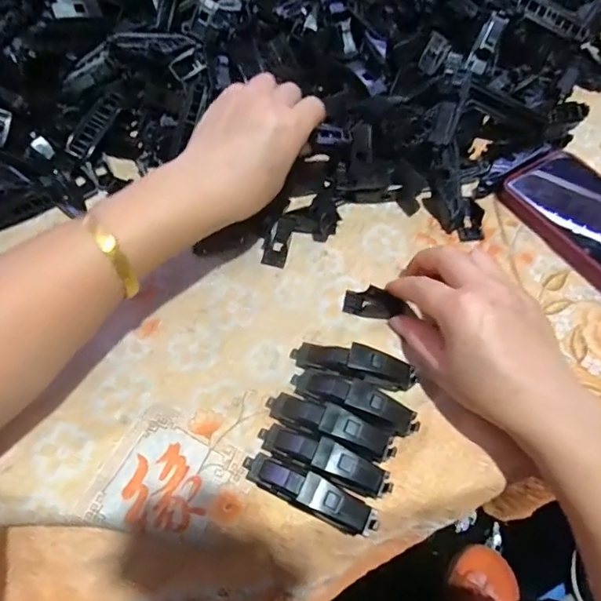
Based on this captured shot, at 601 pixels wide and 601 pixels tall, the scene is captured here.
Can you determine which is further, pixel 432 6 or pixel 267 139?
pixel 432 6

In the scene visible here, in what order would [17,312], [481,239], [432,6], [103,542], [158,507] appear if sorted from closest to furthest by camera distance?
[17,312] → [158,507] → [103,542] → [481,239] → [432,6]

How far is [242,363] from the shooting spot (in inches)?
12.98

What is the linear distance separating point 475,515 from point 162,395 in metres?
0.795

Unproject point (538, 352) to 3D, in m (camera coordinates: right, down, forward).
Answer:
(0.134, 0.029, 0.270)

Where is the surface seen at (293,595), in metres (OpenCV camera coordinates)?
(-0.004, 0.197, 0.321)

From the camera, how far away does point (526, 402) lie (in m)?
0.258

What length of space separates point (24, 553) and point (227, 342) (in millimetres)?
200

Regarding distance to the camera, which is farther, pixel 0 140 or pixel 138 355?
pixel 0 140

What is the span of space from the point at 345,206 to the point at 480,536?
766 mm

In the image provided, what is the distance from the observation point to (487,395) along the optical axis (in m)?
0.265

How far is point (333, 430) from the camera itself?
0.285 metres

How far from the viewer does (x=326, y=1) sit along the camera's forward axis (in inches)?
17.62

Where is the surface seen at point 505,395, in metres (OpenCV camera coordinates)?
(0.112, 0.051, 0.261)

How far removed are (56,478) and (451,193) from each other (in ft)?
1.105

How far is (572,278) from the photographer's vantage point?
14.11 inches

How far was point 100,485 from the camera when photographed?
29.1 cm

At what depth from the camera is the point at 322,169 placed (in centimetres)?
41.4

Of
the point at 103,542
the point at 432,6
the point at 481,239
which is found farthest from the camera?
the point at 432,6

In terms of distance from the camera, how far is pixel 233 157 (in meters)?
0.297

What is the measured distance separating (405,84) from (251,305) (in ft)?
0.754

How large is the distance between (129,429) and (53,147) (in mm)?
264

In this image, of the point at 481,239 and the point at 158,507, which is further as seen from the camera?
the point at 481,239
